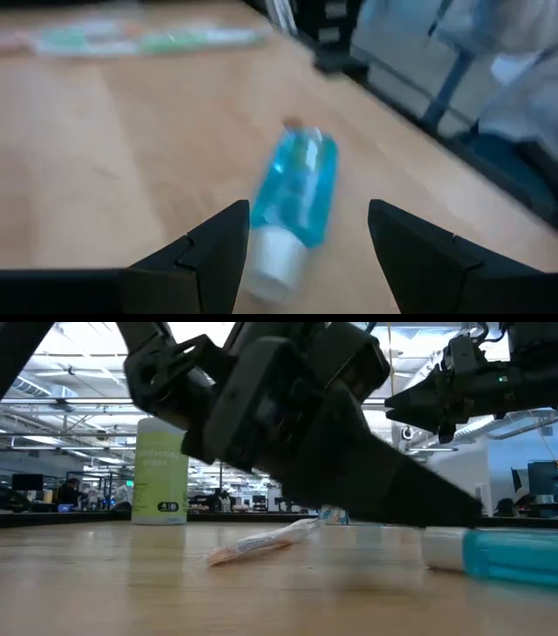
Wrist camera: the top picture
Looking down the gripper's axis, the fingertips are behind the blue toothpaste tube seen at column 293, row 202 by 1.0 centimetres.
